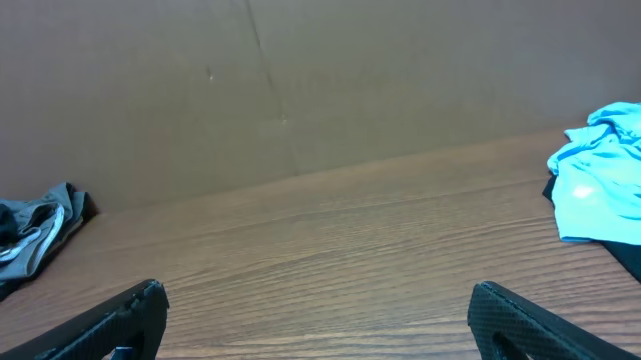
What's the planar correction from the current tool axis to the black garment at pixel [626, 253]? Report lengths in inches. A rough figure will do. Right: 11 inches / down: 5 inches.
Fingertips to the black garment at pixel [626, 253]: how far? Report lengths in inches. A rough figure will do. Approximately 14 inches.
